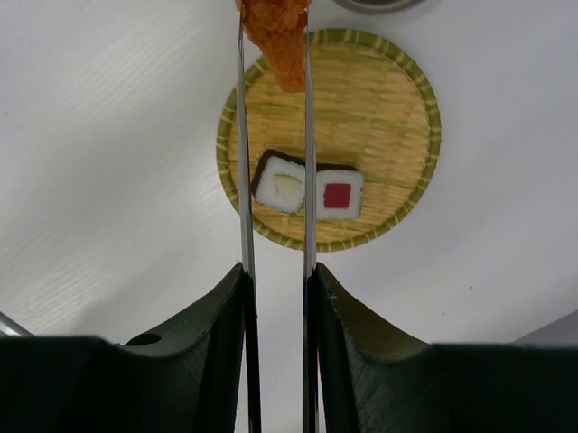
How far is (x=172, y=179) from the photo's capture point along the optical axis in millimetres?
296

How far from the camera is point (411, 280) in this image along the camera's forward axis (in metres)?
0.368

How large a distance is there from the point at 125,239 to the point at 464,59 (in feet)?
1.055

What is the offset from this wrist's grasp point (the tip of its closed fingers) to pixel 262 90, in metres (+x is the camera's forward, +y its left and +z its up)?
(0.109, 0.016, 0.114)

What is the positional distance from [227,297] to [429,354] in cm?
7.5

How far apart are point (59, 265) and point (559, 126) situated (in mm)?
466

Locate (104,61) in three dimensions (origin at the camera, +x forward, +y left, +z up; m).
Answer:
(0.252, 0.133, 0.114)

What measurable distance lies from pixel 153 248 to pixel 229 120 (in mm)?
144

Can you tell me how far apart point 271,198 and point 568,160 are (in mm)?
278

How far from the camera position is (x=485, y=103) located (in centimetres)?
29.1

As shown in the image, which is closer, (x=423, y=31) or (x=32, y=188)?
(x=423, y=31)

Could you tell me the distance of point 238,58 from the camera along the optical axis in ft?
0.836

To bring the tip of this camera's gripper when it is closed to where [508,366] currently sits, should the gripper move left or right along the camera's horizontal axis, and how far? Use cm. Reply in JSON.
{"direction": "right", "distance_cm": 2.4}

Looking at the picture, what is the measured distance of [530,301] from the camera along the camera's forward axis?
400mm

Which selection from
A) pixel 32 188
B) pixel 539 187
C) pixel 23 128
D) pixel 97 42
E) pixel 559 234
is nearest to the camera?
pixel 97 42

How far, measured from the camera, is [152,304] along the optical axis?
1.158 feet

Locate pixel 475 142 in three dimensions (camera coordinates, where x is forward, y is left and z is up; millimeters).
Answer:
(305, -162, 67)

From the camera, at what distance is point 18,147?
0.273 m

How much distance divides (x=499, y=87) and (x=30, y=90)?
363 mm

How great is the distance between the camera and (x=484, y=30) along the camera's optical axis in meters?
0.265

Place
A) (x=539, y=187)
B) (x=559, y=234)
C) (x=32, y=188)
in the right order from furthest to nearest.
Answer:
(x=559, y=234), (x=539, y=187), (x=32, y=188)

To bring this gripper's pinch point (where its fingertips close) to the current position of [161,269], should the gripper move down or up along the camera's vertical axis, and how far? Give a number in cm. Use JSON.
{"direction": "down", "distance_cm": 2.7}

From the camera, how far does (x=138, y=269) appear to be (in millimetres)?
333

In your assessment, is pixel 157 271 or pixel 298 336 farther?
pixel 298 336

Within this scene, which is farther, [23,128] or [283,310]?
[283,310]

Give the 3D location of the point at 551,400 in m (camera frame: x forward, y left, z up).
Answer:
(0.031, -0.023, -0.016)

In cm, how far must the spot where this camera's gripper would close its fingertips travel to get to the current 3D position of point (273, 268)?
19.9
